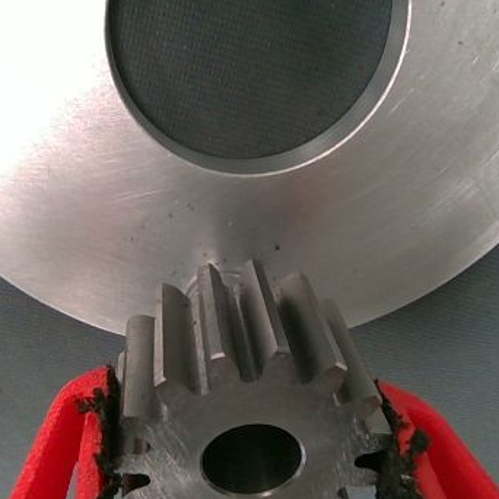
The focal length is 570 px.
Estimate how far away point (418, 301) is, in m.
0.133
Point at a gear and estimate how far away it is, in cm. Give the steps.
Location: (251, 416)
Edges: (121, 404), (380, 404)
Span in the image = 380 - 121 = 259 px
True span ≈ 3.5 cm
Depth = focal length × true span / span in the image = 570 × 3.5 / 259 = 7.7 cm
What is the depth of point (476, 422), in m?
0.159
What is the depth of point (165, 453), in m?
0.081
